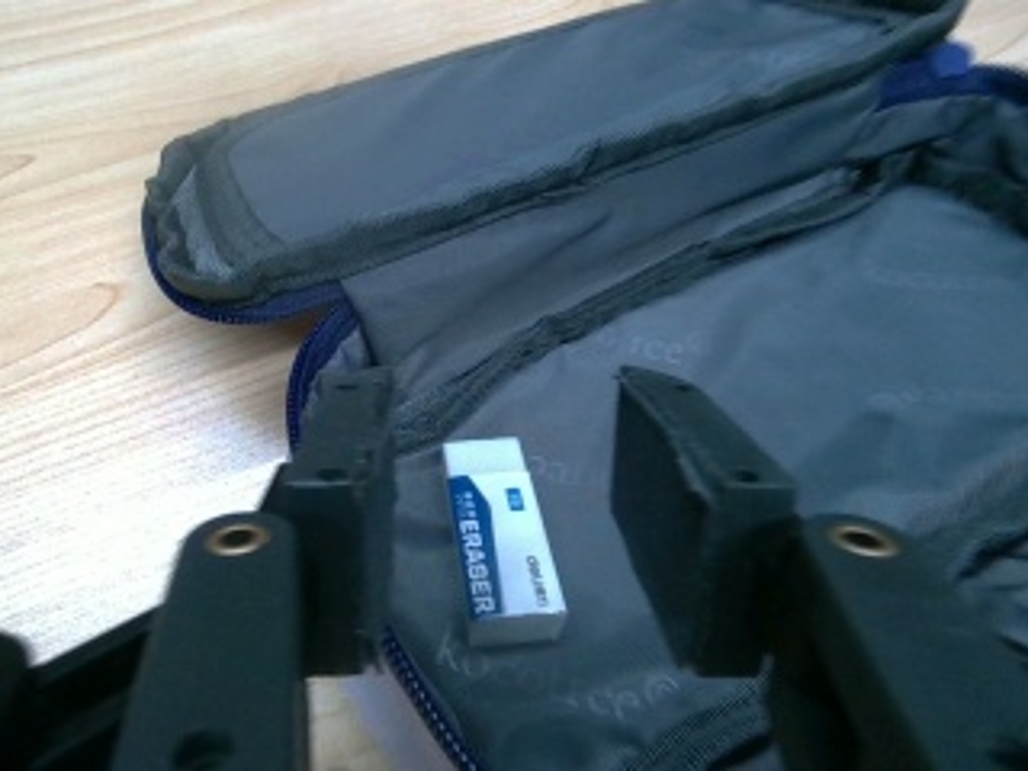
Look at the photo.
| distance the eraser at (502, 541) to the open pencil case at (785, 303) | 0.11 m |
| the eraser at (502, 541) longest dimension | 0.04 m |
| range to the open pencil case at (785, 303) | 0.18 m |
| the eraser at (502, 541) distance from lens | 0.14 m |
